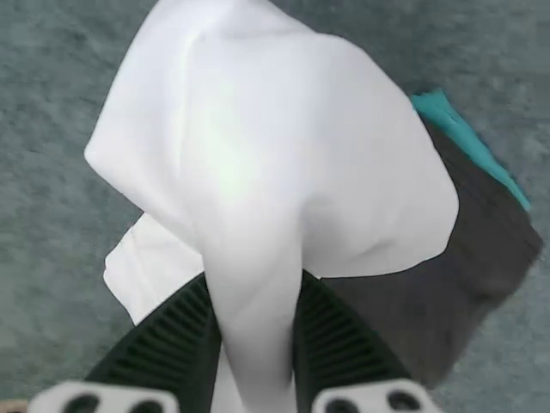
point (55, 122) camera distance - 25 centimetres
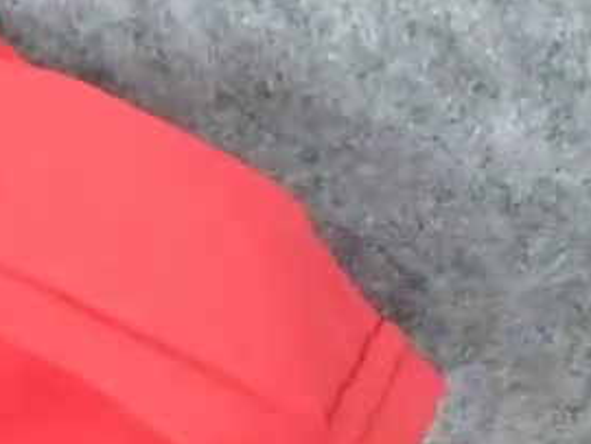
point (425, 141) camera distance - 19 centimetres
